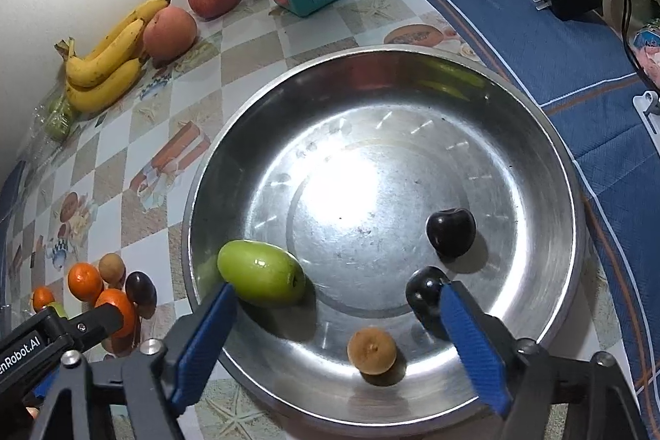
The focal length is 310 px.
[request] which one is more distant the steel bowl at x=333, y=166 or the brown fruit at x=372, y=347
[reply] The steel bowl is further away.
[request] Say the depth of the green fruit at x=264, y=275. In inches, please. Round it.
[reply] Estimated at 6 in.
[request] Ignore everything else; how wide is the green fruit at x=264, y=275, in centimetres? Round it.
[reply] roughly 3 cm
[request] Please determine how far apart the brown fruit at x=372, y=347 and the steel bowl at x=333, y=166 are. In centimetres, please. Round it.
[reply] It comes to 12 cm.
